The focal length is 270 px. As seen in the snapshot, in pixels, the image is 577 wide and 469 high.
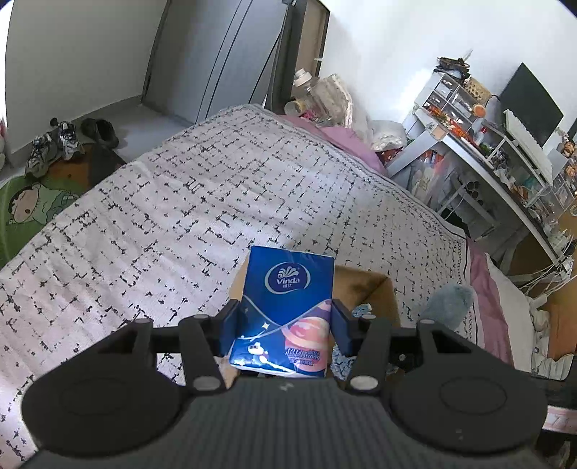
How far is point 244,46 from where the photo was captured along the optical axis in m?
1.024

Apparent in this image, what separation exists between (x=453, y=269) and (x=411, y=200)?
0.738 feet

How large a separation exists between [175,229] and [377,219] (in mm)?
404

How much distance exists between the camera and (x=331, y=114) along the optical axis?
2.798 feet

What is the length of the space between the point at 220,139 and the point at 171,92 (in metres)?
1.121

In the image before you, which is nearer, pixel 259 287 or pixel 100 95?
pixel 259 287

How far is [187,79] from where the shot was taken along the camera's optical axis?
1.194 m

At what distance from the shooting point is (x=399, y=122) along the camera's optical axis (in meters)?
1.015

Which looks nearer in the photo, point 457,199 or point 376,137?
point 376,137

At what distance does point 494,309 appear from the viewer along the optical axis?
51.0cm

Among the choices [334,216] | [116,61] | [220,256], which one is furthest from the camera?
[116,61]

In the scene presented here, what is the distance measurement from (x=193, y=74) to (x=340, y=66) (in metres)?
0.768

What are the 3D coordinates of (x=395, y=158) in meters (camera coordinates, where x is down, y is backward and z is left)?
(-0.292, -0.868, -0.390)

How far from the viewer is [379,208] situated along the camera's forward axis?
22.95 inches

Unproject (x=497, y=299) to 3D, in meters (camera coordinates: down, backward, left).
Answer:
(0.156, -0.532, -0.562)

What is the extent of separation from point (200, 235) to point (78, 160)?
3.230 ft

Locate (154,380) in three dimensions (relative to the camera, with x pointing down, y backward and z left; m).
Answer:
(0.035, -0.055, 0.033)

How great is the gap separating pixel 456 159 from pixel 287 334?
1269 millimetres

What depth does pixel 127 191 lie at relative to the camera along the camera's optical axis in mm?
330

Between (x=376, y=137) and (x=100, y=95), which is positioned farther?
(x=100, y=95)

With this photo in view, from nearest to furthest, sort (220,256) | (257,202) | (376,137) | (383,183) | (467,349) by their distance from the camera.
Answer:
1. (467,349)
2. (220,256)
3. (257,202)
4. (383,183)
5. (376,137)

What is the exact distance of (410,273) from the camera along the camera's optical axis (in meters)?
0.462

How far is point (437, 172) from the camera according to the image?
3.104 ft
